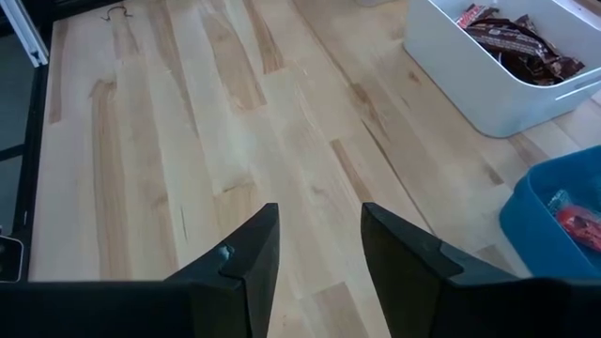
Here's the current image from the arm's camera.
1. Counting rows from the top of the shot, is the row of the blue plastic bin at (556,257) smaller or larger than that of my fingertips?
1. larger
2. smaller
1. larger
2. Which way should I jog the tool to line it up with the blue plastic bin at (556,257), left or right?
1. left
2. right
2. right
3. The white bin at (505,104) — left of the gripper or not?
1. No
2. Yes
1. No
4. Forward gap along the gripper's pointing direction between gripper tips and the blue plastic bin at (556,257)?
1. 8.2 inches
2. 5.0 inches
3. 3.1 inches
3. 3.1 inches
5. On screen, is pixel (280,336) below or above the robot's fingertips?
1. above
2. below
2. below
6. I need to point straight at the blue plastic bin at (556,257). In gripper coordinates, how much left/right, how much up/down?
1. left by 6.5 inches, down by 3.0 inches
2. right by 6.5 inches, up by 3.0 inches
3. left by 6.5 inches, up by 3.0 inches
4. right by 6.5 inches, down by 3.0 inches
4. right by 6.5 inches, down by 3.0 inches
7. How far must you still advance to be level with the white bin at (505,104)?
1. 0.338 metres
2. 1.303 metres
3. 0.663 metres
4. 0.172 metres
4. 0.172 metres
